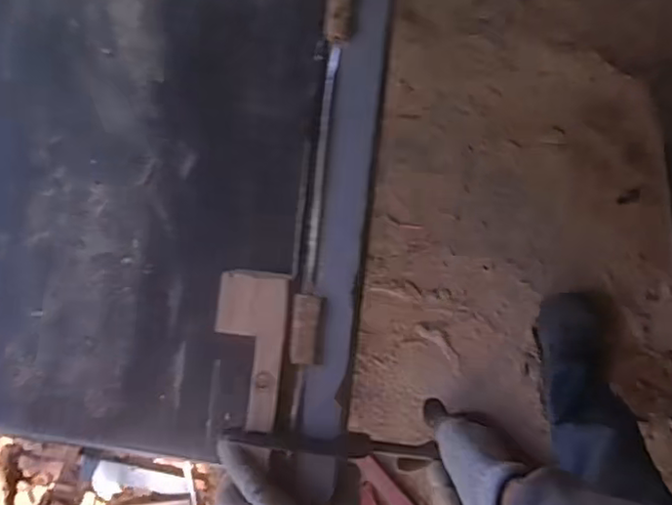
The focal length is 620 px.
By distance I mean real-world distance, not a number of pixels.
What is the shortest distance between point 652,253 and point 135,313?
1.047m

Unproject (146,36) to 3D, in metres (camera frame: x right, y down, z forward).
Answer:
(-0.192, -0.218, 0.632)

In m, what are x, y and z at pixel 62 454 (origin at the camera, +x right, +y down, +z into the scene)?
(-0.619, 0.458, 1.412)

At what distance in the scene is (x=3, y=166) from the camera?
2.166ft

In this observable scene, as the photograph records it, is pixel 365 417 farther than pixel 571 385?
Yes

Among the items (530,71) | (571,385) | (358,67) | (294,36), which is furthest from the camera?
(530,71)

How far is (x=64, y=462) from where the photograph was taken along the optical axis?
1.413 meters

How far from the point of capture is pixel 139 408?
0.647 metres

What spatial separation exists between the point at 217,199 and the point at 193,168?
0.041m

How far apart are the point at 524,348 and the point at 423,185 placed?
1.353 feet

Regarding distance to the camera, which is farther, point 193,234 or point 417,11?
point 417,11

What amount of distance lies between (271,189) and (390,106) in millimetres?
797

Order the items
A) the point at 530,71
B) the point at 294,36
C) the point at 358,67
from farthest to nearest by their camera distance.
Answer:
the point at 530,71 → the point at 294,36 → the point at 358,67

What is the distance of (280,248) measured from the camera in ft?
2.048

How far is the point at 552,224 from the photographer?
1316 mm

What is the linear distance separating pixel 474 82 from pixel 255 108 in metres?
0.812

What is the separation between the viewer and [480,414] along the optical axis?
136.6 cm

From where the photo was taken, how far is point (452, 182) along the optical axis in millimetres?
1350

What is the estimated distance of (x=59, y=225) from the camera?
0.652m

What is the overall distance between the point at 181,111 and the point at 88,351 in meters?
0.266

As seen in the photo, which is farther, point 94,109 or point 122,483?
point 122,483

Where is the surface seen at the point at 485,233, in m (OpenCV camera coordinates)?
(0.321, -0.040, 1.341)

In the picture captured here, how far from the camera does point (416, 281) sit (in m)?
1.372
